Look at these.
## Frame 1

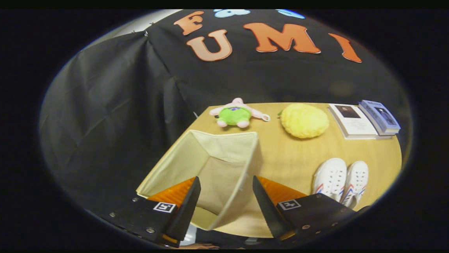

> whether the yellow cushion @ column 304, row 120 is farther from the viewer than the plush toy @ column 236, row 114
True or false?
false
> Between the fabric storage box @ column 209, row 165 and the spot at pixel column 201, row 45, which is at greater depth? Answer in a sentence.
Measured from the camera, the farther of the fabric storage box @ column 209, row 165 and the spot at pixel column 201, row 45 is the spot at pixel column 201, row 45.
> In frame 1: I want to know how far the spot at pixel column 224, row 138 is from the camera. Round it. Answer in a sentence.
The scene depth at the spot at pixel column 224, row 138 is 12 inches.
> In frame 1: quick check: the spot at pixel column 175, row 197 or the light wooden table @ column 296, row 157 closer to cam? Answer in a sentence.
In the depth comparison of the spot at pixel column 175, row 197 and the light wooden table @ column 296, row 157, the closer one is the spot at pixel column 175, row 197.
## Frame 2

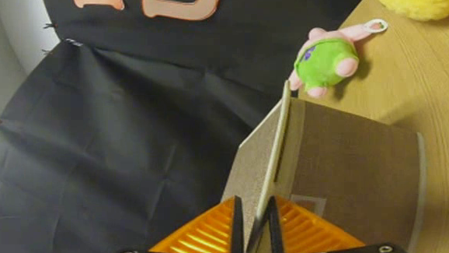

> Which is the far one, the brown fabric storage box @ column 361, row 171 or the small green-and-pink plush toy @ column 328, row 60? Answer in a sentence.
Comparing the brown fabric storage box @ column 361, row 171 with the small green-and-pink plush toy @ column 328, row 60, the object at greater depth is the small green-and-pink plush toy.
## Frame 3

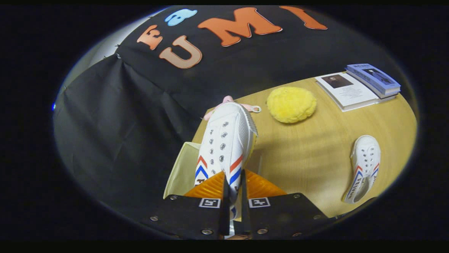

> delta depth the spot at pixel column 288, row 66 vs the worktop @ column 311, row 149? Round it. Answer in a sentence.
The spot at pixel column 288, row 66 is farther from the camera than the worktop @ column 311, row 149 by 9 inches.
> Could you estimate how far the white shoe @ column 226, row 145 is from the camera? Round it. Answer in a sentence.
From the viewpoint of this photo, the white shoe @ column 226, row 145 is 5 inches away.
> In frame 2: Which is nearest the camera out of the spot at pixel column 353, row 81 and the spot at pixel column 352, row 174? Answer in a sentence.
Comparing the spot at pixel column 353, row 81 with the spot at pixel column 352, row 174, the nearer to the camera is the spot at pixel column 352, row 174.
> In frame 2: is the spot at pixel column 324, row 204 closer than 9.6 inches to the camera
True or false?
true
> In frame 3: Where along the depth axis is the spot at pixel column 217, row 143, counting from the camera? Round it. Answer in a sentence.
The z-distance from the camera to the spot at pixel column 217, row 143 is 6 inches.
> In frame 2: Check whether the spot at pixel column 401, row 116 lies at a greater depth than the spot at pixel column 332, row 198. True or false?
true
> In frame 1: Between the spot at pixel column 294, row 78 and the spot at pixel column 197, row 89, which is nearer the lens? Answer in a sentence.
Of the spot at pixel column 197, row 89 and the spot at pixel column 294, row 78, the one in front from the camera's view is the spot at pixel column 294, row 78.
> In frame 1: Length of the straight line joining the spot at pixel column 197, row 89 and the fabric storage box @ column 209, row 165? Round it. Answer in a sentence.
The Euclidean distance from the spot at pixel column 197, row 89 to the fabric storage box @ column 209, row 165 measures 27 inches.
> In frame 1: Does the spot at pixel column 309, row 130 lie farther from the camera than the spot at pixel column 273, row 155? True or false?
false
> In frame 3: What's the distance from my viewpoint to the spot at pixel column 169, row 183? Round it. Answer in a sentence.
From the lens, the spot at pixel column 169, row 183 is about 12 inches away.
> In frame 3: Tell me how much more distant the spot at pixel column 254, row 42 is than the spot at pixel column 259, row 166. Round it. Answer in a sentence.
The front-to-back separation from the spot at pixel column 259, row 166 back to the spot at pixel column 254, row 42 is 4 inches.
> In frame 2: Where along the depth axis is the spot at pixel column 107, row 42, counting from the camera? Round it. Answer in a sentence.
The spot at pixel column 107, row 42 sits 40 inches from the camera.
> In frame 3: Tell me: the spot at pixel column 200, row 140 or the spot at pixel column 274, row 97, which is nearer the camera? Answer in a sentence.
In the comparison between the spot at pixel column 200, row 140 and the spot at pixel column 274, row 97, the closer to the camera is the spot at pixel column 274, row 97.
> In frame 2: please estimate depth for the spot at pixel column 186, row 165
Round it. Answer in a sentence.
The spot at pixel column 186, row 165 has a depth from the camera of 38 inches.
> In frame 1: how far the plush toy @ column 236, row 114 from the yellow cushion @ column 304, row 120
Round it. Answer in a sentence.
Going straight from the plush toy @ column 236, row 114 to the yellow cushion @ column 304, row 120 covers 10 inches.
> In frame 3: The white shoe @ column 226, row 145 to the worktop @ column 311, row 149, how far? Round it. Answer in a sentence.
The real-world distance between the white shoe @ column 226, row 145 and the worktop @ column 311, row 149 is approximately 11 inches.
